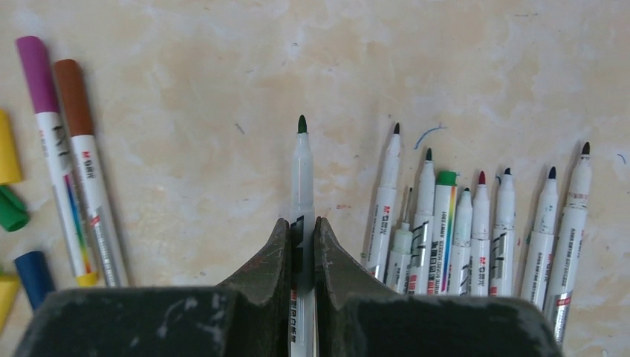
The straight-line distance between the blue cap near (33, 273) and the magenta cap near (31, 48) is 0.124 m.
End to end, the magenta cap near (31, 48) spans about 0.041 m.
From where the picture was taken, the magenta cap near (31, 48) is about 0.174 m away.
